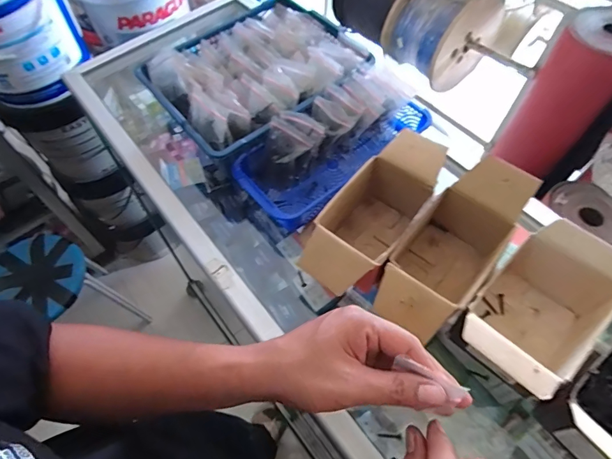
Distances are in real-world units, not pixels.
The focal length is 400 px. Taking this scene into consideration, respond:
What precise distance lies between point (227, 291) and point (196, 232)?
9.4cm

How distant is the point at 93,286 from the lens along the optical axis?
4.091ft

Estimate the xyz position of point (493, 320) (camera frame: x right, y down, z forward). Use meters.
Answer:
(0.204, 0.099, 0.461)

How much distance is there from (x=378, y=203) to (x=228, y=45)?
1.153ft

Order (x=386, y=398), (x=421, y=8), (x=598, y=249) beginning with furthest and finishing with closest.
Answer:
(x=421, y=8) → (x=598, y=249) → (x=386, y=398)

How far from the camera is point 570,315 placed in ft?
1.523

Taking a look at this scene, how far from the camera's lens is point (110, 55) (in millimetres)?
697

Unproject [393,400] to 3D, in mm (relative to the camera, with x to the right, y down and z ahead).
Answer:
(61, 120, 292)

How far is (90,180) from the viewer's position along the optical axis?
1175 mm

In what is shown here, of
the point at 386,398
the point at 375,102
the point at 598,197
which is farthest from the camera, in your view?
the point at 598,197

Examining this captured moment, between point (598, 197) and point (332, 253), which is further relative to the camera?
point (598, 197)

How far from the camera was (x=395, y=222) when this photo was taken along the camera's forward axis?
524 mm

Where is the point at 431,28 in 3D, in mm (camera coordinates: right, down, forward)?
(417, -675, 1357)

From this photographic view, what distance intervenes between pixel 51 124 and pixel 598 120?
5.029 ft

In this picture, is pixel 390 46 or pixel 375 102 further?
pixel 390 46

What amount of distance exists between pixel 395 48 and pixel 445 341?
1231 mm

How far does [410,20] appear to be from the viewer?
1386 mm

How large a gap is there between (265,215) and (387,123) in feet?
0.798

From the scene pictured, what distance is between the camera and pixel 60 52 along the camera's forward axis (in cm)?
83.8

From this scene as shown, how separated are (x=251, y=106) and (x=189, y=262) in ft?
4.120

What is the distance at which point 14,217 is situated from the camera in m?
1.308

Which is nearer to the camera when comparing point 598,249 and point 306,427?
point 598,249

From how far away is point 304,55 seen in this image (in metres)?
0.588
